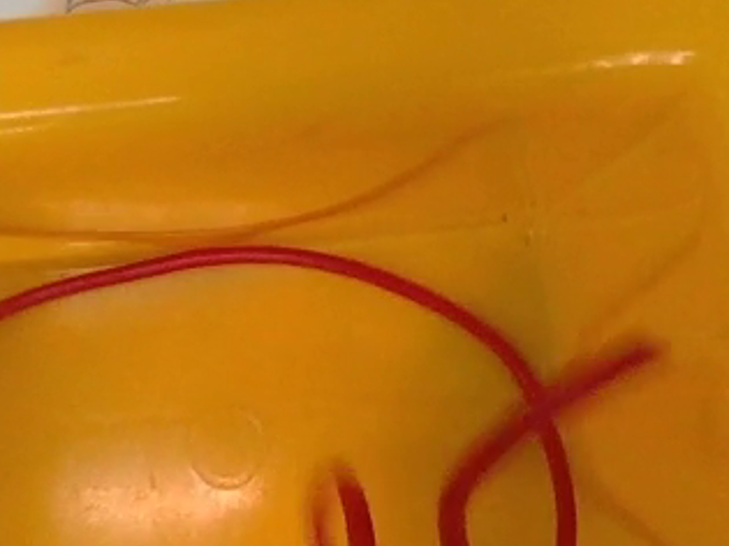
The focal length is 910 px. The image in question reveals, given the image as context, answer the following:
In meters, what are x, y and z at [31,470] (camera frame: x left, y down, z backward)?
(0.051, 0.030, -0.135)

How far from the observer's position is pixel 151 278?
0.451 feet

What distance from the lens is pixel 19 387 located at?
137 millimetres

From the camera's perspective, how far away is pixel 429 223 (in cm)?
12.8

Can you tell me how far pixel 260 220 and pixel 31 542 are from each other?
0.202 ft

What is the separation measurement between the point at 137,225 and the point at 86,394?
0.032m

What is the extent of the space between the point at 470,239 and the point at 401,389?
0.025 metres

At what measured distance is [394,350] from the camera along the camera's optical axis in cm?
13.5

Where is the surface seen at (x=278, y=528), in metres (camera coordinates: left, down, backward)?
(0.013, 0.038, -0.134)

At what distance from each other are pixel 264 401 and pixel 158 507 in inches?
0.89

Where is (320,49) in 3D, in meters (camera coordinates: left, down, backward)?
(0.004, -0.018, -0.073)

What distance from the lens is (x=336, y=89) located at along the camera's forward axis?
74 mm

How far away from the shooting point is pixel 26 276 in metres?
0.137

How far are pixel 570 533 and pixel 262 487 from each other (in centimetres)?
4.6

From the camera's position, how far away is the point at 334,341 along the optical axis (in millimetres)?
136

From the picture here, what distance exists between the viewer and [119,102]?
7.5 centimetres

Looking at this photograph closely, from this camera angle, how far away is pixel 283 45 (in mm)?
73
